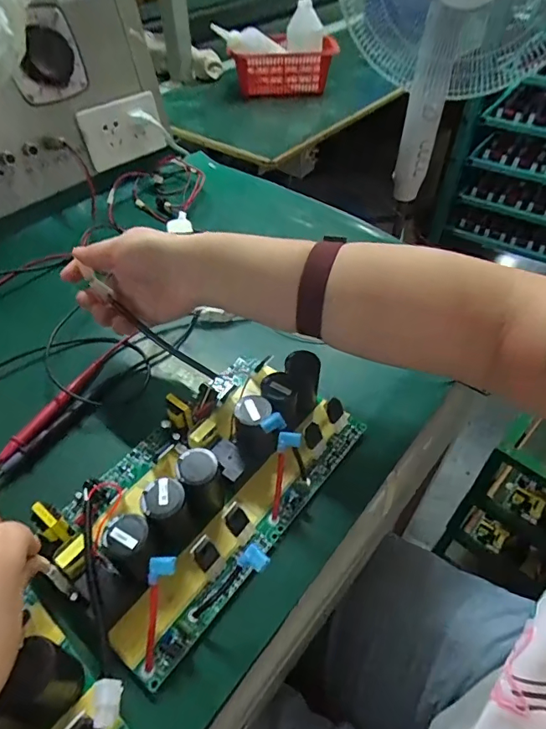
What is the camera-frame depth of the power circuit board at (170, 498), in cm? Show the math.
Edge pixels: (57, 590), (319, 359)
Physical size across the view: about 26.1 cm
Size in pixels = sqrt((319 - 57)^2 + (590 - 359)^2) = 349 px
Focal length: about 470 px
Depth = focal length * physical size / size in pixels = 470 * 26.1 / 349 = 35.1 cm
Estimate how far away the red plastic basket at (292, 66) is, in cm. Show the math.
Edge pixels: (236, 70), (340, 51)
Physical size across the view: about 19.4 cm
Size in pixels = sqrt((340 - 236)^2 + (70 - 51)^2) = 106 px
Depth = focal length * physical size / size in pixels = 470 * 19.4 / 106 = 86.0 cm
